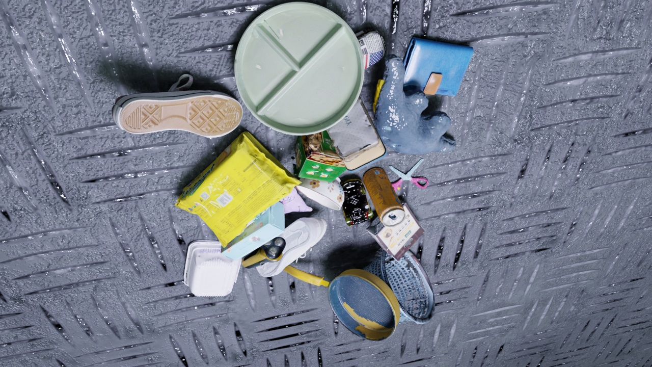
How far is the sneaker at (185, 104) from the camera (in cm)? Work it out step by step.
Edge pixels: (114, 103), (242, 111)
Real size parallel to the image plane ≈ 23.1 cm
Size in pixels = √((242 − 114)² + (111 − 103)²) = 128 px
Focal length ≈ 470 px
Distance = focal length × real size / size in pixels = 470 × 23.1 / 128 = 84.8 cm
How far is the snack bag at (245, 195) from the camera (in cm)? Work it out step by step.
Edge pixels: (203, 221), (272, 154)
Real size parallel to the image plane ≈ 20.1 cm
Size in pixels = √((272 − 203)² + (221 − 154)²) = 96 px
Distance = focal length × real size / size in pixels = 470 × 20.1 / 96 = 98.4 cm
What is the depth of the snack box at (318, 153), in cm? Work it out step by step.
Edge pixels: (295, 166), (345, 166)
Real size parallel to the image plane ≈ 10.5 cm
Size in pixels = 345 − 295 = 50 px
Distance = focal length × real size / size in pixels = 470 × 10.5 / 50 = 98.7 cm
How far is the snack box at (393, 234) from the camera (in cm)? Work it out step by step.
Edge pixels: (379, 246), (414, 216)
Real size parallel to the image plane ≈ 11.7 cm
Size in pixels = √((414 − 379)² + (246 − 216)²) = 46 px
Distance = focal length × real size / size in pixels = 470 × 11.7 / 46 = 119.5 cm
